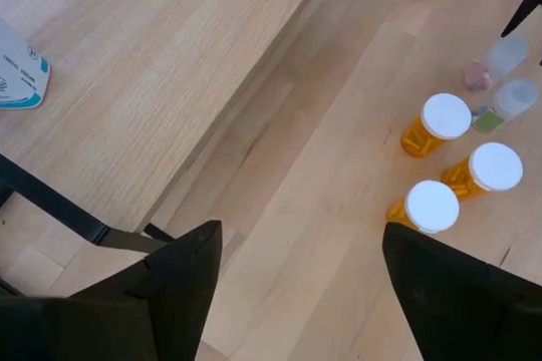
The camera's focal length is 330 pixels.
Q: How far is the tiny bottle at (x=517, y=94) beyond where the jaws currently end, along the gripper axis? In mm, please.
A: About 226 millimetres.
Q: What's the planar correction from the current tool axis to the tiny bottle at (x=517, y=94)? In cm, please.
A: Move the gripper 22.4 centimetres right and 3.1 centimetres up.
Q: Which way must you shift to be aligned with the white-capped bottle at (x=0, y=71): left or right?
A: Left, I think.
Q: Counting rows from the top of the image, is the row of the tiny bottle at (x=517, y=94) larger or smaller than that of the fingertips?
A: The row number is smaller for the tiny bottle at (x=517, y=94).
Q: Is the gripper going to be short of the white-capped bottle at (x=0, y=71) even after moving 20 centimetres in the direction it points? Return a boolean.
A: false
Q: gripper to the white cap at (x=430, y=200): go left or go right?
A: Right, as far as I can tell.
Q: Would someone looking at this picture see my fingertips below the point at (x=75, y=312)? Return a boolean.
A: False.
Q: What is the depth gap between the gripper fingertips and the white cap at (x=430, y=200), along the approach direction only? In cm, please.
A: That'd be 15.6 centimetres.
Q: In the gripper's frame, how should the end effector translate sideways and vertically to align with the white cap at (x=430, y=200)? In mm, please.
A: The alignment correction needed for the white cap at (x=430, y=200) in the gripper frame is 121 millimetres right and 50 millimetres down.
